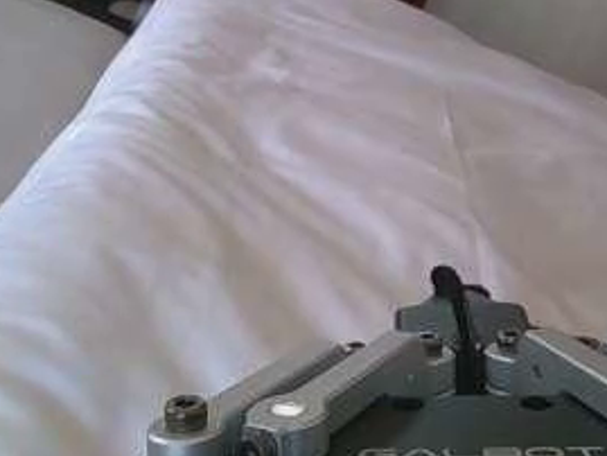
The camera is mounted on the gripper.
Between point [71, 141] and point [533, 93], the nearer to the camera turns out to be point [71, 141].
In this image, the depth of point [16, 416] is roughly 381 mm.
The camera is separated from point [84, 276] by 479 mm.
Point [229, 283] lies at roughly 524 mm from the camera.
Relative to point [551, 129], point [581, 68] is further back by 2376 mm.
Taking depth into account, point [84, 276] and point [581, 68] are 3258 mm apart.
